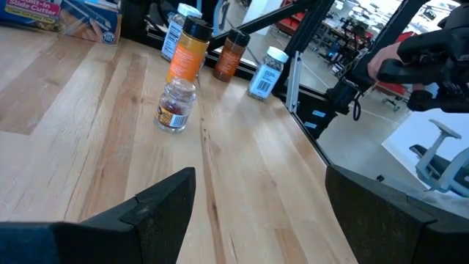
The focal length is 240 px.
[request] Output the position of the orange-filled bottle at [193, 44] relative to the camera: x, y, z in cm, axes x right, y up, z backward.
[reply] -6.6, 13.9, -36.7
